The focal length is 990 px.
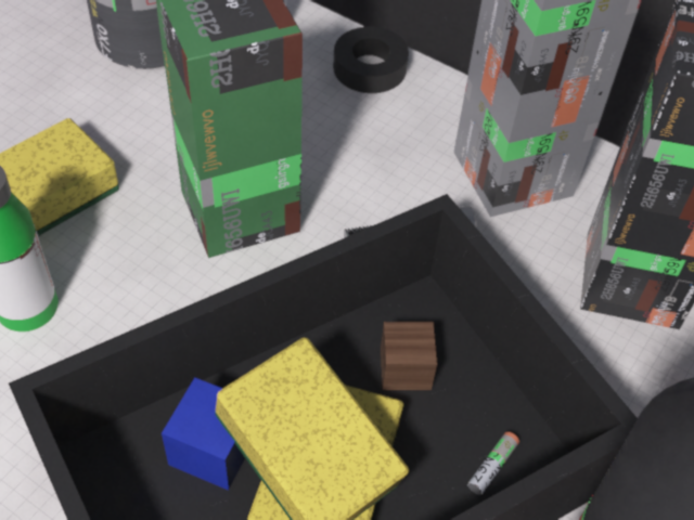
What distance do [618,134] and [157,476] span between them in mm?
774

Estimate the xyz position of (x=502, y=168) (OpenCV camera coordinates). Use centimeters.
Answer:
(11.0, -6.5, 70.0)

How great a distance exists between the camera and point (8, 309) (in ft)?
2.11

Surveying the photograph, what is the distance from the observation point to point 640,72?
1.10 meters

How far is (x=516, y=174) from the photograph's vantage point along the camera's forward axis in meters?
0.71

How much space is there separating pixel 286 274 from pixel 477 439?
0.16m

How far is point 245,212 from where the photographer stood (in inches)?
26.95

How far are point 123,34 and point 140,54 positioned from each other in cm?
2.3

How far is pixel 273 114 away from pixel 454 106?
0.24 m

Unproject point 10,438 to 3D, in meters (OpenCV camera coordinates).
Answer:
(-0.211, 0.112, 0.615)

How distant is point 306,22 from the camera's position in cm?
87.3

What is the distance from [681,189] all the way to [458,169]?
219mm

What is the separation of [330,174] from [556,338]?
24.8 cm

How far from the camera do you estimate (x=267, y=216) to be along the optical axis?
697 millimetres

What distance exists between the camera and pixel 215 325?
1.983 feet

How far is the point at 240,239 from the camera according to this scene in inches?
27.77

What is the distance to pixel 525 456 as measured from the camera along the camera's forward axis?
0.62 m

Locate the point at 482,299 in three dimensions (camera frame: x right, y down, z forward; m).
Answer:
(0.088, 0.026, 0.648)
